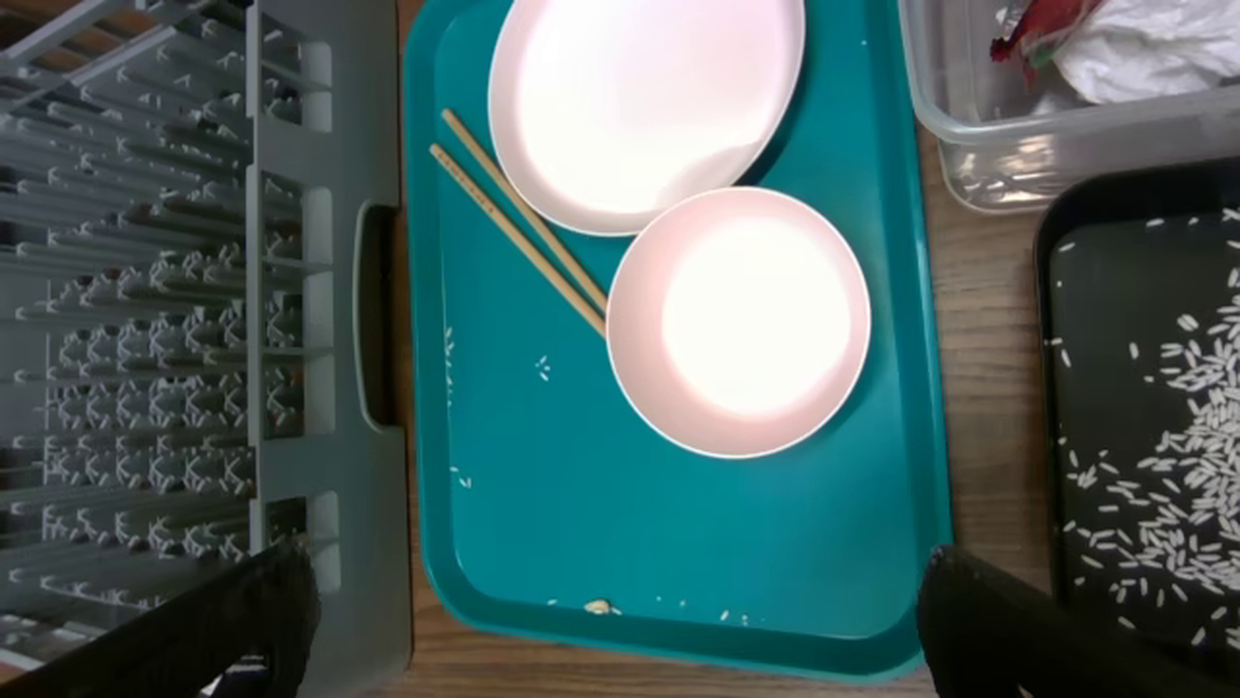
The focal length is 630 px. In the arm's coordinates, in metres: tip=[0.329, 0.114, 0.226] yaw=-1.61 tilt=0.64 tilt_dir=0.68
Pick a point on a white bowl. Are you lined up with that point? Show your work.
White bowl: at (739, 307)
Going straight down, the gripper lands at: (828, 436)
Error right in the image ≈ -0.043 m
Error up in the image ≈ 0.063 m
Image right, in the arm's axes = (cos(yaw), sin(yaw)) = (cos(-1.61), sin(-1.61)) = (-0.039, -0.999)
Image up, in the arm's axes = (-sin(yaw), cos(yaw)) = (0.999, -0.039)
Move = error right · image right + error up · image up = -0.043 · (-0.039, -0.999) + 0.063 · (0.999, -0.039) = (0.065, 0.040) m
Target = tip + move = (0.329, 0.114) + (0.065, 0.040) = (0.394, 0.154) m
Length of the move = √(0.065² + 0.040²) = 0.076 m
Lined up (within 0.02 m)? 0.076 ≥ 0.02, so no
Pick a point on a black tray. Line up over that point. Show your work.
Black tray: at (1144, 272)
Going straight down, the gripper lands at: (828, 436)
Error right in the image ≈ 0.121 m
Error up in the image ≈ 0.072 m
Image right, in the arm's axes = (cos(yaw), sin(yaw)) = (cos(-1.61), sin(-1.61)) = (-0.039, -0.999)
Image up, in the arm's axes = (-sin(yaw), cos(yaw)) = (0.999, -0.039)
Move = error right · image right + error up · image up = 0.121 · (-0.039, -0.999) + 0.072 · (0.999, -0.039) = (0.067, -0.124) m
Target = tip + move = (0.329, 0.114) + (0.067, -0.124) = (0.396, -0.010) m
Length of the move = √(0.067² + (-0.124)²) = 0.141 m
Already lined up (within 0.02 m)? 0.141 ≥ 0.02, so no
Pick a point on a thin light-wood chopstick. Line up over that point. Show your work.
Thin light-wood chopstick: at (475, 192)
Going straight down, the gripper lands at: (828, 436)
Error right in the image ≈ -0.216 m
Error up in the image ≈ 0.144 m
Image right, in the arm's axes = (cos(yaw), sin(yaw)) = (cos(-1.61), sin(-1.61)) = (-0.039, -0.999)
Image up, in the arm's axes = (-sin(yaw), cos(yaw)) = (0.999, -0.039)
Move = error right · image right + error up · image up = -0.216 · (-0.039, -0.999) + 0.144 · (0.999, -0.039) = (0.152, 0.210) m
Target = tip + move = (0.329, 0.114) + (0.152, 0.210) = (0.481, 0.324) m
Length of the move = √(0.152² + 0.210²) = 0.259 m
Already lined up (within 0.02 m)? 0.259 ≥ 0.02, so no
